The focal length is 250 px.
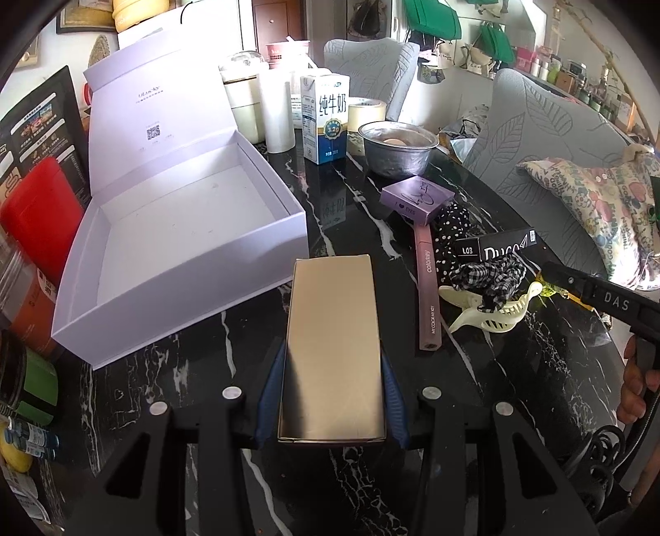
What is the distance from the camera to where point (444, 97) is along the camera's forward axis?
5.224 ft

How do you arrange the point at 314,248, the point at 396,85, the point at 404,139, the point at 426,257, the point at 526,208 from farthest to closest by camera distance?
the point at 396,85 > the point at 526,208 > the point at 404,139 > the point at 314,248 > the point at 426,257

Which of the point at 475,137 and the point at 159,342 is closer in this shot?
the point at 159,342

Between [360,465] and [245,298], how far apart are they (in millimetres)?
141

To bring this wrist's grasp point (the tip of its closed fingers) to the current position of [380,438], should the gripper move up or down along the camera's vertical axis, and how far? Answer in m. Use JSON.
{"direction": "down", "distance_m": 0.028}

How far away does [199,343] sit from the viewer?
0.164 m

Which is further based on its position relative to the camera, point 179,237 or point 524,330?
point 179,237

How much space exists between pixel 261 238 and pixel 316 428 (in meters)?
0.113

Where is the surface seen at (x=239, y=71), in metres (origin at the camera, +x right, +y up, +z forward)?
(-0.130, 0.302, 0.258)

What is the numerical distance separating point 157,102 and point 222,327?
33.7 cm

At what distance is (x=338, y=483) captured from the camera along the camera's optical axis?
0.110 meters

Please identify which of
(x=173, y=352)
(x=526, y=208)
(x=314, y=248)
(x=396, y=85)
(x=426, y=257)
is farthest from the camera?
(x=396, y=85)

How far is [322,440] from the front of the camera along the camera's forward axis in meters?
0.088

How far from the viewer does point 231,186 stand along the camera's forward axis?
0.921ft

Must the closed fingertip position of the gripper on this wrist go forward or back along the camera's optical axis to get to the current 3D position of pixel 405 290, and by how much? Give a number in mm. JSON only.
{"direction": "forward", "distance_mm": 61}

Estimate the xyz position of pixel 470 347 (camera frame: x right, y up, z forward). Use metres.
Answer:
(0.104, -0.050, 0.159)

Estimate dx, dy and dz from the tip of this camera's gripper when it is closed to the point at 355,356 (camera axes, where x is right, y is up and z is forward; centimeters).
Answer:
(1.2, 0.0, -2.2)

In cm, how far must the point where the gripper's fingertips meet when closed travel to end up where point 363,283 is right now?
3.7

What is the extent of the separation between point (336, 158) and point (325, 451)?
32.9 cm

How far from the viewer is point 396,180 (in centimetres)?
28.2

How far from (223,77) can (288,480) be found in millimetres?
461

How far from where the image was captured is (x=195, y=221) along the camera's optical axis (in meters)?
0.242

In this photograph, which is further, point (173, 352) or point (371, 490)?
point (173, 352)

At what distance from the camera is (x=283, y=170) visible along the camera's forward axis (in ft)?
1.002

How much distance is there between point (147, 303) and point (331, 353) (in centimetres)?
12.6

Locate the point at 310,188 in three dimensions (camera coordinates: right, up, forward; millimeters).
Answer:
(-21, 103, 276)

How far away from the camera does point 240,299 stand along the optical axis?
7.21 inches
